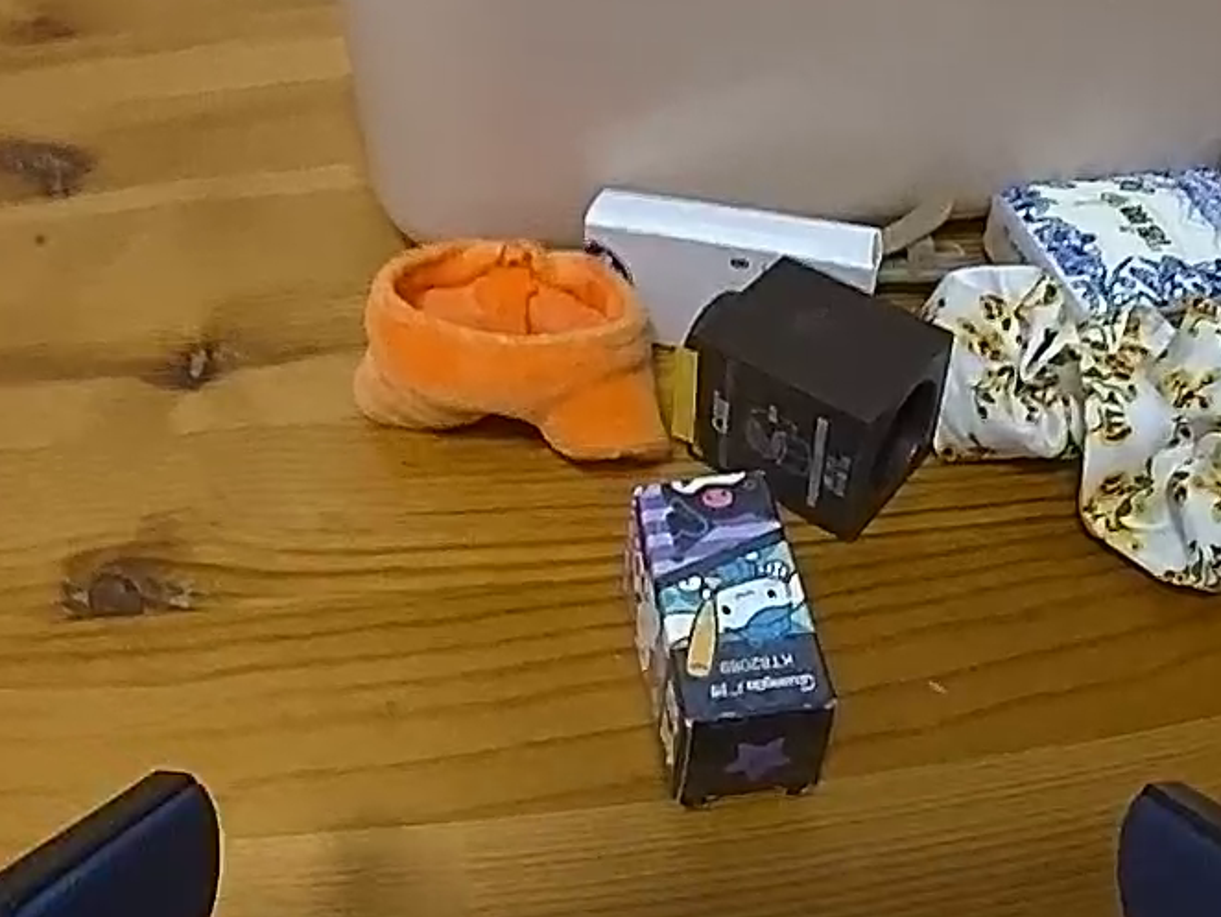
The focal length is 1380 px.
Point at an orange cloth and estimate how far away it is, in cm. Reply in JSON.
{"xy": [471, 327], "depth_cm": 25.5}
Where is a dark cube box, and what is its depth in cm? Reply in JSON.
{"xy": [718, 593], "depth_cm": 21.9}
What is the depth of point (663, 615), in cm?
21.5
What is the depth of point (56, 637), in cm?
23.6
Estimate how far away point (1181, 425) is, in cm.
24.9
